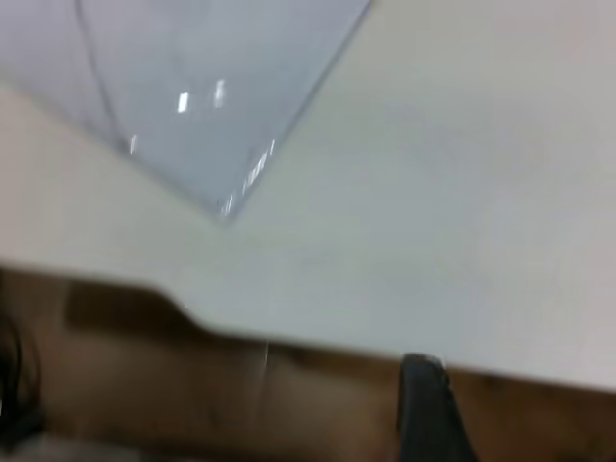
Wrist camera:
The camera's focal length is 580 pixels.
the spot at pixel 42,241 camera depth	0.457 meters.
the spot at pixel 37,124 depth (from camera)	0.471 meters.
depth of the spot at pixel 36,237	0.458 meters.
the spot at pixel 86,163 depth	0.464 meters.
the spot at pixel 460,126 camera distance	0.455 meters.
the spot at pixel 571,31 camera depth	0.461 meters.
